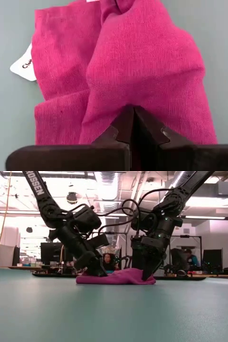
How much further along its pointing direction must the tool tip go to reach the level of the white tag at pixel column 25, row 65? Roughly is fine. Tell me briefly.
6 cm along the approach axis.

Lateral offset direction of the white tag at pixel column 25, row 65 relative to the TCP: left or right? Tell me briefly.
Left, that's it.

